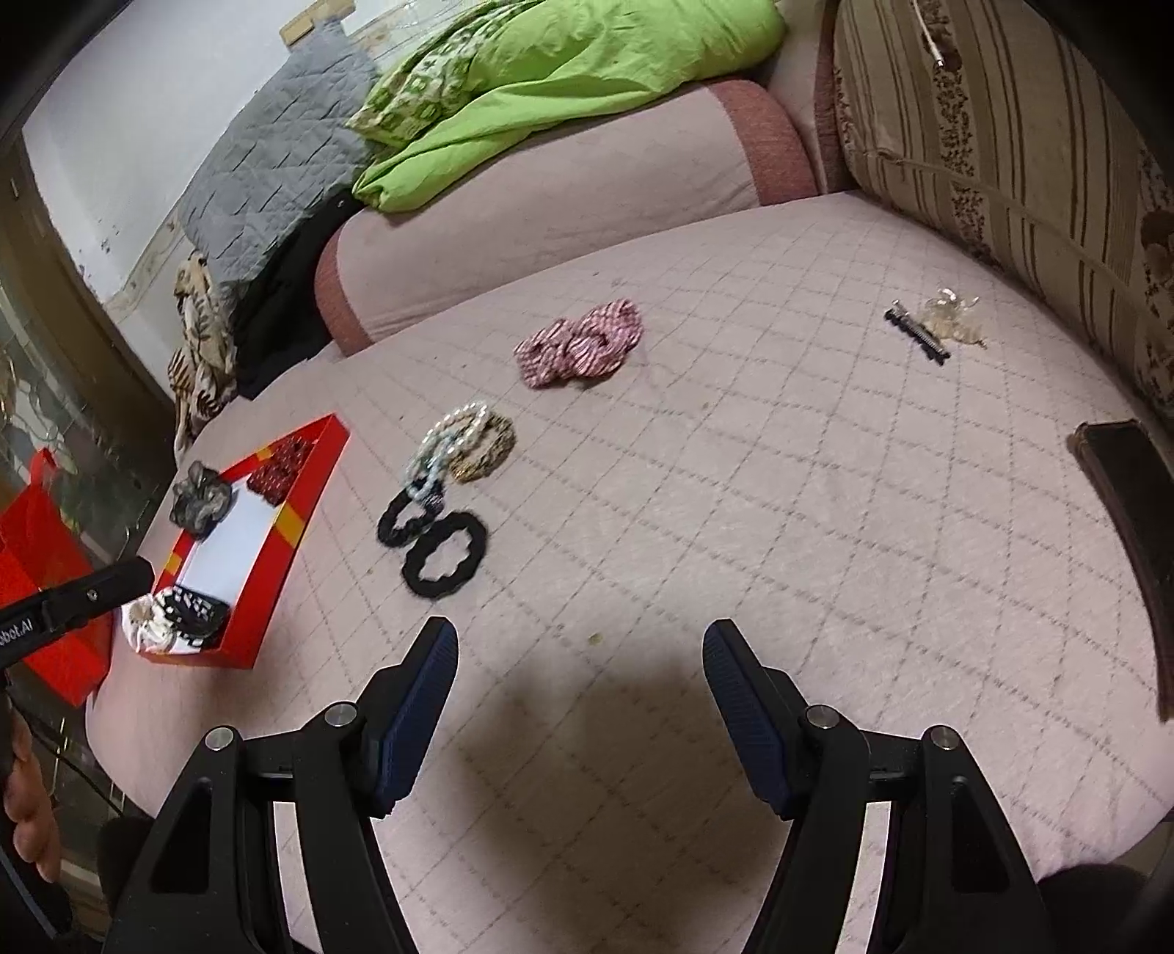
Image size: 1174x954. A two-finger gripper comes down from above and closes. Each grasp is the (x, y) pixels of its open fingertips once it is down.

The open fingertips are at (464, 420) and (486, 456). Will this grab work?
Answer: Yes

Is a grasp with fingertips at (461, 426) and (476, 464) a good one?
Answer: Yes

